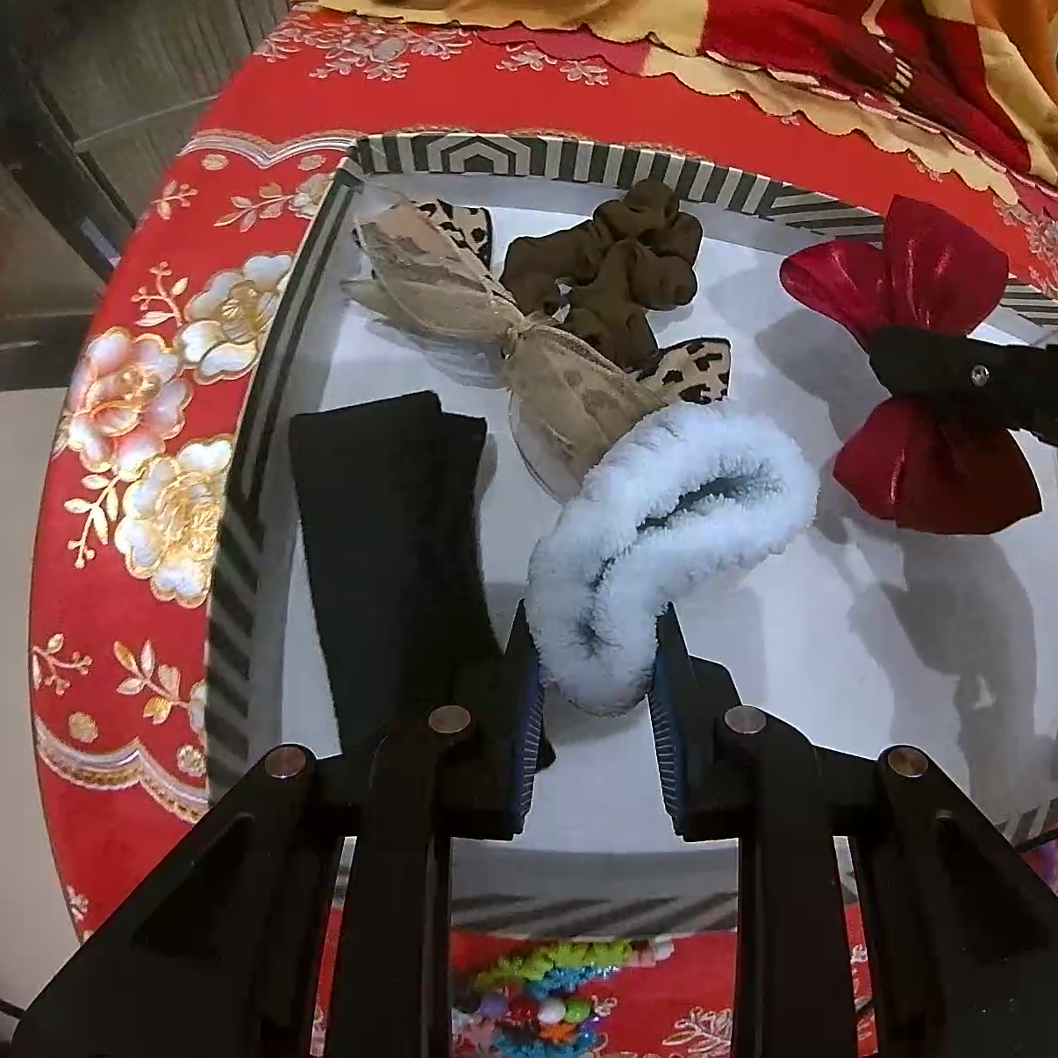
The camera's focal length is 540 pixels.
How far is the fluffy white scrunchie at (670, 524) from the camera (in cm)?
11.0
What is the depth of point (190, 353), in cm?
15.4
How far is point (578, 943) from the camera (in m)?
0.118
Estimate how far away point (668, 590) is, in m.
0.104
